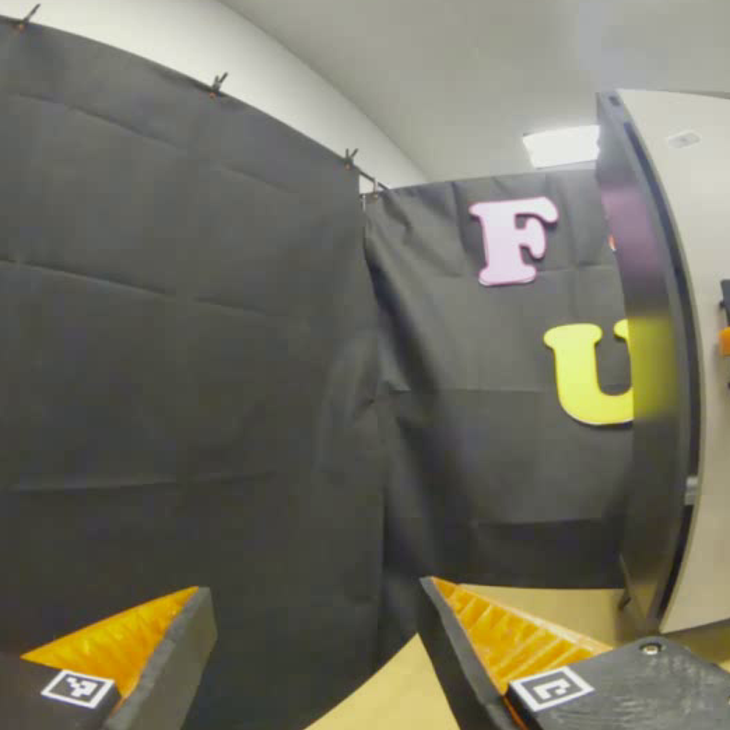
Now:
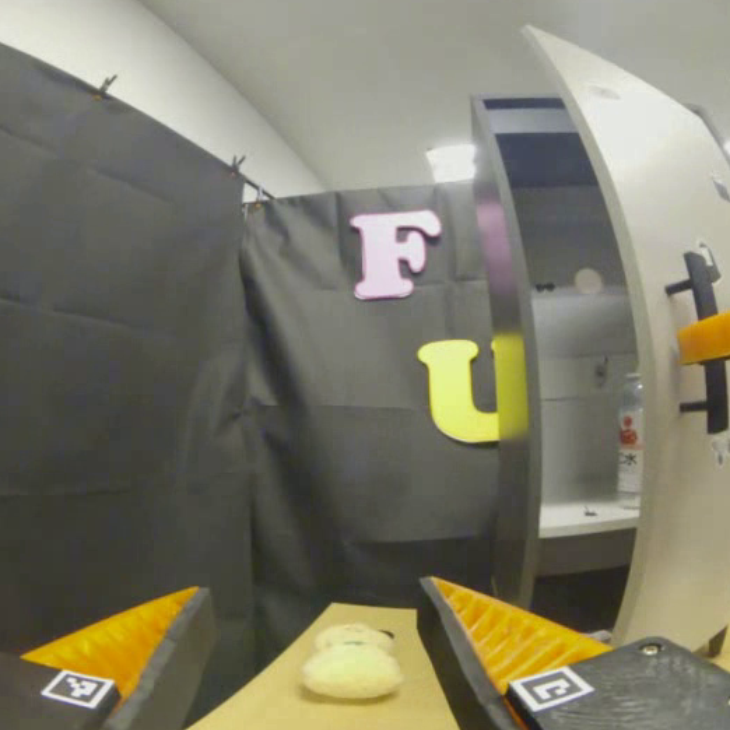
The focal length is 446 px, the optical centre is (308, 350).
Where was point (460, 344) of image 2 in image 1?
[584, 328]
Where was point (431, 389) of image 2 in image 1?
[557, 372]
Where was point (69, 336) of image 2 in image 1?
[215, 325]
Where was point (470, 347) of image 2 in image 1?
[594, 331]
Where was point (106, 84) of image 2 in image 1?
[218, 82]
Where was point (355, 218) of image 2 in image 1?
[474, 207]
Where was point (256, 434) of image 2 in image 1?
[390, 419]
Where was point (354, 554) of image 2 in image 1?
[481, 536]
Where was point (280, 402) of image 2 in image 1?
[412, 387]
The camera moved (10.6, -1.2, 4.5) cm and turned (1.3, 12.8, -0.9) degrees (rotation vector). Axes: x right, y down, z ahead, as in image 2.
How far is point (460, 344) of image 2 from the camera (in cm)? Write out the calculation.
Match in image 1: (584, 328)
Lens distortion: too large to triangulate
Depth by eye ≈ 139.5 cm
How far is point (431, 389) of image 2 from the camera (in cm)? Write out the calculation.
Match in image 1: (557, 372)
Lens distortion: too large to triangulate
Depth by eye ≈ 133.6 cm
